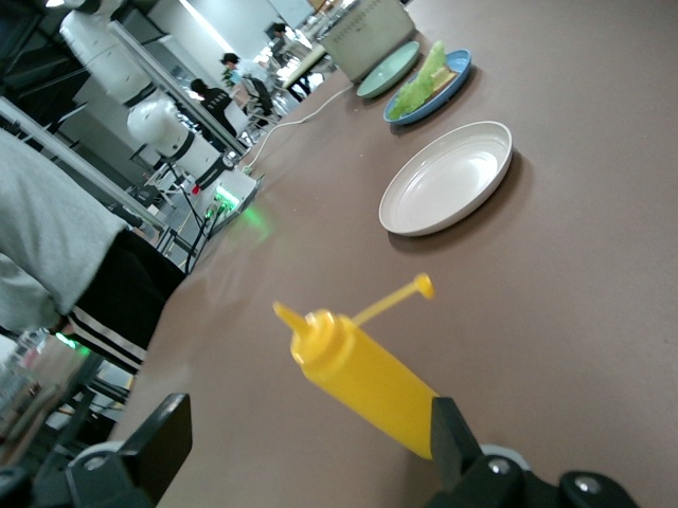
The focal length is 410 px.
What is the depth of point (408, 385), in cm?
27.9
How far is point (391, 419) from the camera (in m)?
0.275
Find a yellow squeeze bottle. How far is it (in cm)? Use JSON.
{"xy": [340, 359], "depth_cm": 24.5}
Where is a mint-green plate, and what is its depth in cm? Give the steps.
Pixel: (400, 60)
Edge pixels: (362, 96), (418, 45)
Span in pixels = sqrt((418 - 362)**2 + (96 - 45)**2) = 76 px
True span ~ 19.0 cm
Distance from the camera = focal length * true span / span in pixels = 410 * 19.0 / 76 = 102.5 cm
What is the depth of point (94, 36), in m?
1.042
